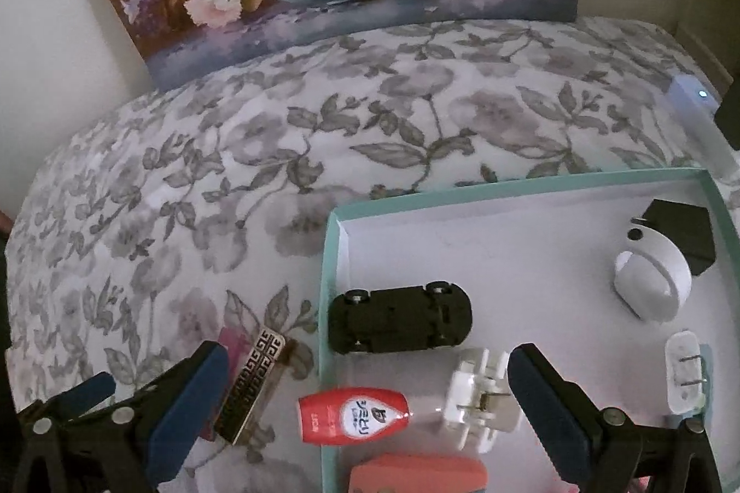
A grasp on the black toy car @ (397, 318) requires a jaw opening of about 3.3 centimetres.
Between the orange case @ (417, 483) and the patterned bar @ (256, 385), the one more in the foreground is the orange case.
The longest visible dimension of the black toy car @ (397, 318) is 7.7 centimetres.
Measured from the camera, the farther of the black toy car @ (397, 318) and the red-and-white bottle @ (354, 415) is the black toy car.
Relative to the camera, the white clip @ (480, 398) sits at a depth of 12.8 centimetres.
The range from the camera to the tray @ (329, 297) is 18.5 centimetres.
